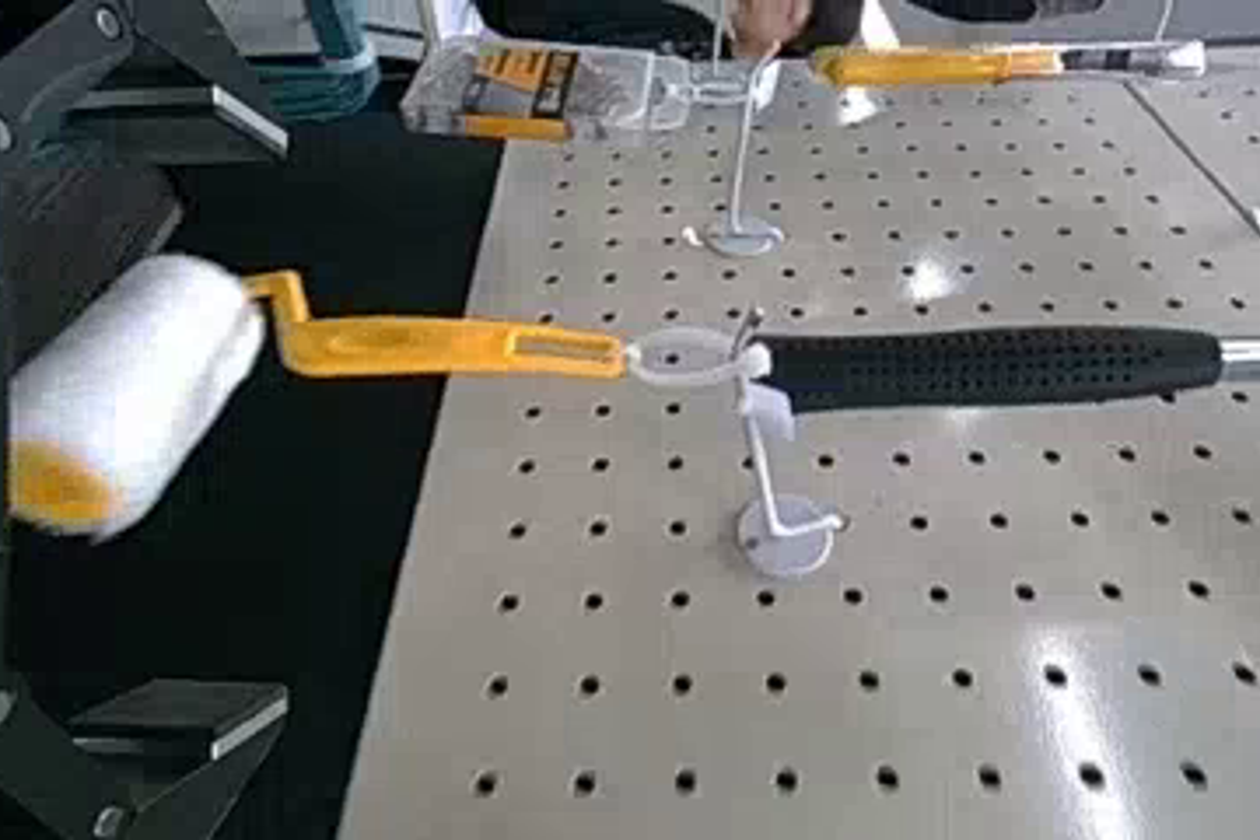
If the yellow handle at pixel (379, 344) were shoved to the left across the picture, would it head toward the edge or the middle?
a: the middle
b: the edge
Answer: b
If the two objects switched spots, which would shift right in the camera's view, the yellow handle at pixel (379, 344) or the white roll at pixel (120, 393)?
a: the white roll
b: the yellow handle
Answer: a
